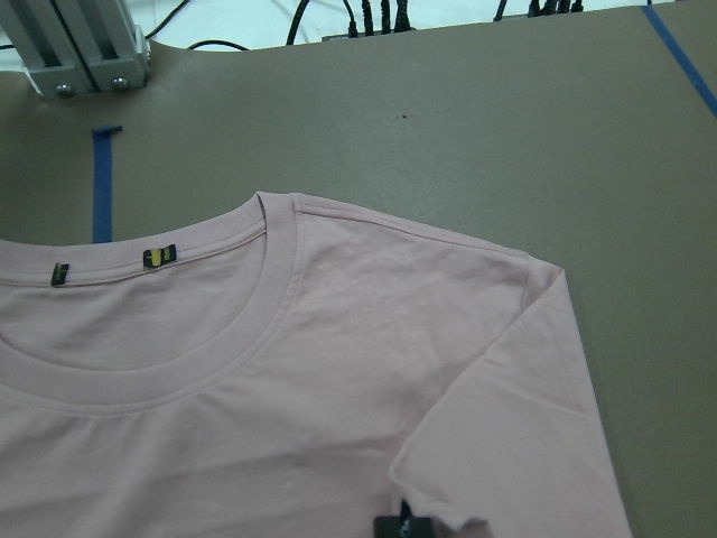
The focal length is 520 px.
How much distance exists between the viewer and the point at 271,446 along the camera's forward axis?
0.24 metres

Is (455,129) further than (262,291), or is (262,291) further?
(455,129)

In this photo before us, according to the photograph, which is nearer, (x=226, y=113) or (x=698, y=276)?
(x=698, y=276)

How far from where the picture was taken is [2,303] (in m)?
0.26

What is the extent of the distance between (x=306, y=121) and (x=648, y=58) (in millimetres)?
254

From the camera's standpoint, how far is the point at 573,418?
251mm

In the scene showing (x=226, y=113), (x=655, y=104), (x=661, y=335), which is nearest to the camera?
(x=661, y=335)

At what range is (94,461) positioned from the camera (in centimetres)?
23.1

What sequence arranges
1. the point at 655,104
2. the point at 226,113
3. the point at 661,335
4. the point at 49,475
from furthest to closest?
the point at 655,104 → the point at 226,113 → the point at 661,335 → the point at 49,475

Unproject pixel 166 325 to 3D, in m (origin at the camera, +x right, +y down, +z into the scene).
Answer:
(-0.098, 0.029, 0.262)

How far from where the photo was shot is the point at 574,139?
1.099 ft

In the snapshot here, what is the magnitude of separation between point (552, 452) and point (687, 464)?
6.5 cm

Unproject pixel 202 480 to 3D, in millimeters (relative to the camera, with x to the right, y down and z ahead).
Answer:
(-70, 95, 230)

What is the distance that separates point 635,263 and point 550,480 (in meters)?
0.13

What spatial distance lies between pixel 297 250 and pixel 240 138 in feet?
0.29

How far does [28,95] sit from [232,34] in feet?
0.80

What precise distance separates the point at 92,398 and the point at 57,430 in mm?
19

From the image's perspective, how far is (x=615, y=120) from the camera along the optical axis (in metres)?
0.34

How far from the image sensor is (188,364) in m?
0.25

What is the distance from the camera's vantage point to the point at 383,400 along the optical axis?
0.25 meters

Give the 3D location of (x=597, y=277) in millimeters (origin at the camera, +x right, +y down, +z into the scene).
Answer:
(133, 6, 289)

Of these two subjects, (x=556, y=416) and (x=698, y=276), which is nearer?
(x=556, y=416)

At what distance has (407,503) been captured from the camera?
227mm
